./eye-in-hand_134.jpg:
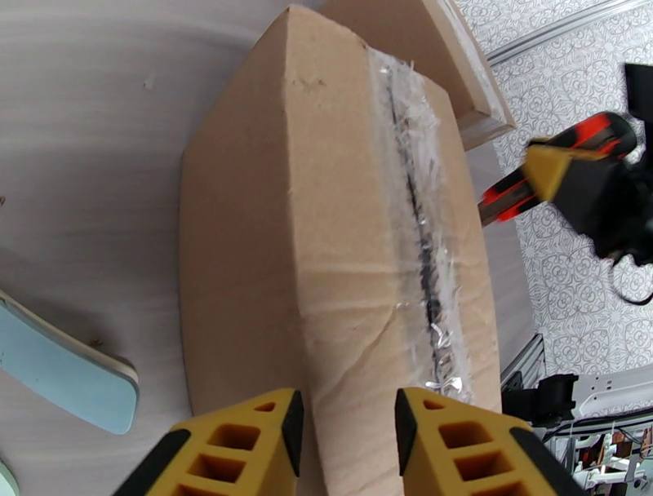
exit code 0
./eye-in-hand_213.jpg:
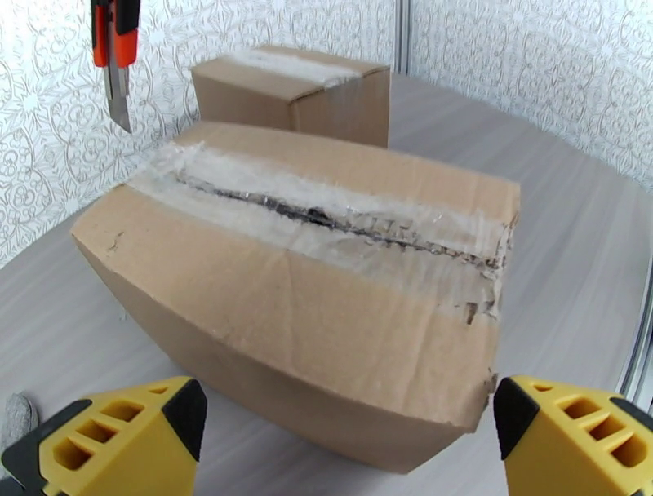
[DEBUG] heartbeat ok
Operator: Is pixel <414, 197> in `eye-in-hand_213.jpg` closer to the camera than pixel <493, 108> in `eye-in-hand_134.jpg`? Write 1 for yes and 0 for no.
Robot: 1
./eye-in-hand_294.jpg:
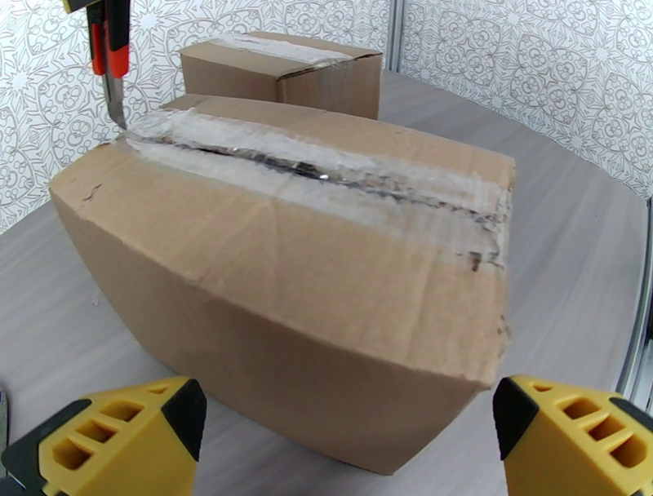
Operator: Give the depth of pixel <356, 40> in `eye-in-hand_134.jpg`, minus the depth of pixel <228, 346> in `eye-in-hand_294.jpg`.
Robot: 3.5cm
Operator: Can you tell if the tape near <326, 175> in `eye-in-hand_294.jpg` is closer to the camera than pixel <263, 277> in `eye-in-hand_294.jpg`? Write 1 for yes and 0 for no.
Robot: 0
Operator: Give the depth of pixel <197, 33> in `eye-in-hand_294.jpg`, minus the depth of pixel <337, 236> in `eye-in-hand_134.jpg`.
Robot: 35.0cm
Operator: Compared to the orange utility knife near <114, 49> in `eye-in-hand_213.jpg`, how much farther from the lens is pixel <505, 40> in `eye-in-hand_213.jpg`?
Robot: 47.9cm
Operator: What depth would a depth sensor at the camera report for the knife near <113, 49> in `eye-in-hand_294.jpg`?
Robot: 12.8cm
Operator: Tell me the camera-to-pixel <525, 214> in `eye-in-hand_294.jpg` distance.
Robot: 38.5cm
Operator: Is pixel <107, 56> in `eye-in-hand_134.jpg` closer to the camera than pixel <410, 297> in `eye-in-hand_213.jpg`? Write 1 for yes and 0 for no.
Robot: 0
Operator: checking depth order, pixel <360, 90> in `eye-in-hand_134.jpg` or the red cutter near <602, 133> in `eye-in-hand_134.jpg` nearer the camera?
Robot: pixel <360, 90> in `eye-in-hand_134.jpg`
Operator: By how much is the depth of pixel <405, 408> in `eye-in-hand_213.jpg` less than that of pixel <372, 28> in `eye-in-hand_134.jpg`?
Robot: 23.0cm
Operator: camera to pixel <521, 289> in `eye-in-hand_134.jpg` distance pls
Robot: 67.4cm
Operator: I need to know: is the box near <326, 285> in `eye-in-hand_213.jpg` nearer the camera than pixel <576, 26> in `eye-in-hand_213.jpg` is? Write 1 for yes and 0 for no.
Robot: 1
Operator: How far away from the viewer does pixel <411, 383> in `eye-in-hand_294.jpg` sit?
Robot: 8.8cm
